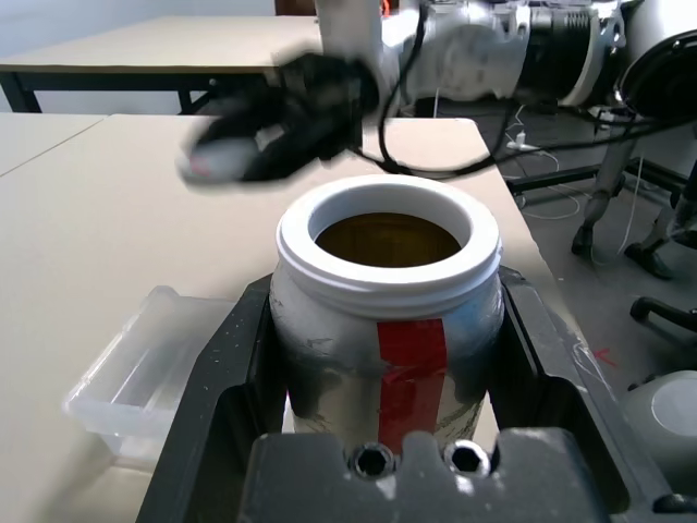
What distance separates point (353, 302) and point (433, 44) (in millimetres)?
228

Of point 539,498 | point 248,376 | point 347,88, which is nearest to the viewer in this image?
point 539,498

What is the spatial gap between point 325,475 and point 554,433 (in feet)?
0.13

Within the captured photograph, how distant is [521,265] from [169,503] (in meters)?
0.36

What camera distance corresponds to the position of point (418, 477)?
6.5cm

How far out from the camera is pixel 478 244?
0.09m

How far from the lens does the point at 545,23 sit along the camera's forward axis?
263 millimetres

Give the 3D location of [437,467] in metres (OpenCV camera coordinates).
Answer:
(0.014, 0.032, 0.067)

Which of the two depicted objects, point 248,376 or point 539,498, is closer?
point 539,498

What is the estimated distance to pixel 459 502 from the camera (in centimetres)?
6.2

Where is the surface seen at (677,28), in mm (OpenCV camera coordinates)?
(193, -139, 251)

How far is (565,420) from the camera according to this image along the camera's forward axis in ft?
0.28

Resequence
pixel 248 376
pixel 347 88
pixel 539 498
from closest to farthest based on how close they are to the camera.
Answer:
pixel 539 498 < pixel 248 376 < pixel 347 88

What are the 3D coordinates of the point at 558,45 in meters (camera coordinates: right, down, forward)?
(0.130, -0.138, 0.267)

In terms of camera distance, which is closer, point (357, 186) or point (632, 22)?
point (357, 186)

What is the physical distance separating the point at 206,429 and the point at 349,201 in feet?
0.21

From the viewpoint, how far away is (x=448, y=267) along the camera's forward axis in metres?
0.08

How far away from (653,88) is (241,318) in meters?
0.30

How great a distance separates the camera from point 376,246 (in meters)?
0.12

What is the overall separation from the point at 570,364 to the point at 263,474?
0.210 feet

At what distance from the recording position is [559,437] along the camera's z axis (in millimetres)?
71

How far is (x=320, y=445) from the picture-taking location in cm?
7.1
